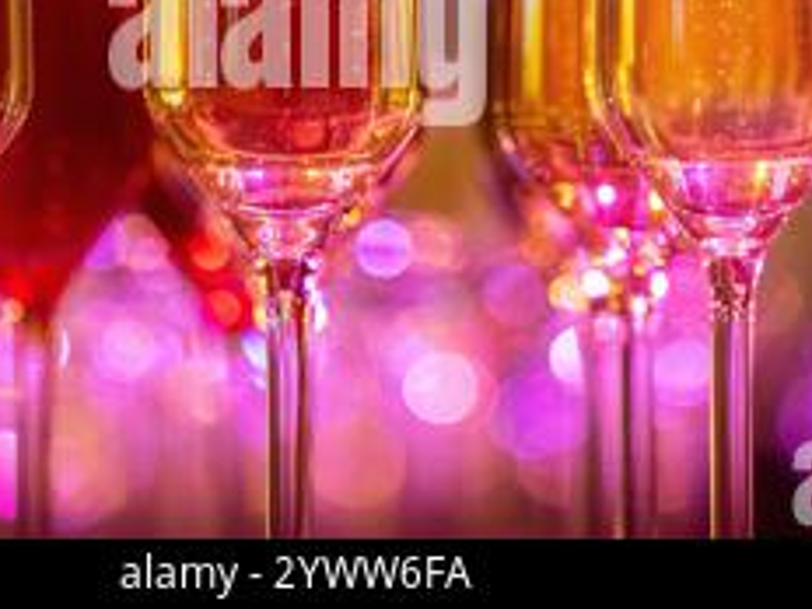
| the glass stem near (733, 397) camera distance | 0.828 m. |
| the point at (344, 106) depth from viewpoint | 0.828 m. |
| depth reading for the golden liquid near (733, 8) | 0.824 m. |
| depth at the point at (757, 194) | 0.829 m. |
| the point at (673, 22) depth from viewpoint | 0.826 m. |
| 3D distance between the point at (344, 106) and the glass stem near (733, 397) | 0.094 m. |
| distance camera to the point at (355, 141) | 0.830 m. |
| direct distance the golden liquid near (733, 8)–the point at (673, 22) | 0.012 m. |
